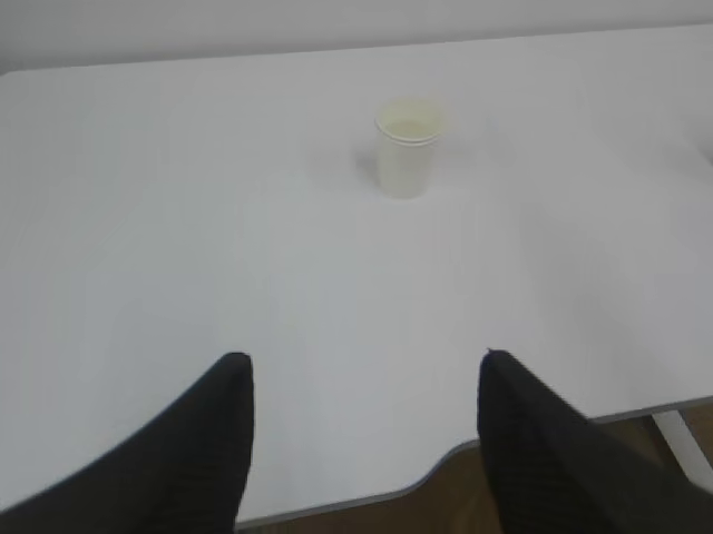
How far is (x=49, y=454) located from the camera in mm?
384

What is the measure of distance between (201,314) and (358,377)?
0.144 m

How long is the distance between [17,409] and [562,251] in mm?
469

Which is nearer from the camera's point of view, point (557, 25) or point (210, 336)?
point (210, 336)

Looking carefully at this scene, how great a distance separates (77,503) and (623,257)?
20.76 inches

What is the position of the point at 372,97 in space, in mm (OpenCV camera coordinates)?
(20, -187, 677)

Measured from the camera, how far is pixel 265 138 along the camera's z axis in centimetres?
61.9

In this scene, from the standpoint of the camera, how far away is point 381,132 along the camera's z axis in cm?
50.9

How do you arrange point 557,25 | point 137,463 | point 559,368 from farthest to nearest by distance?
point 557,25 > point 559,368 > point 137,463

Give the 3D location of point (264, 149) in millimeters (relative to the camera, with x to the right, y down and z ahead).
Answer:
(-102, -110, 606)

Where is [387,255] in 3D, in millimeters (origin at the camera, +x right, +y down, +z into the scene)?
(28, 6, 509)

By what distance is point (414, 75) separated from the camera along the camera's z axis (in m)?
0.708

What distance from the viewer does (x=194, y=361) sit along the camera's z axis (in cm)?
43.4

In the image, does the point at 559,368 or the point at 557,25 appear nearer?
the point at 559,368

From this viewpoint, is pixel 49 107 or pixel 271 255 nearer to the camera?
pixel 271 255

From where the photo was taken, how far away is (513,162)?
1.975ft

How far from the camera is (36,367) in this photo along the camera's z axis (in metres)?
0.427

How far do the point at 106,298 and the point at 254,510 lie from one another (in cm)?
22.2

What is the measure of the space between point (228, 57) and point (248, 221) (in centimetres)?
30.0

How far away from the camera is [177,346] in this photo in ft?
1.451

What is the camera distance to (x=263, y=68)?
70.9 cm

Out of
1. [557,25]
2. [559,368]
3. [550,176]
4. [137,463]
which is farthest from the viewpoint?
[557,25]

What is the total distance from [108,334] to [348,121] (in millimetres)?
348
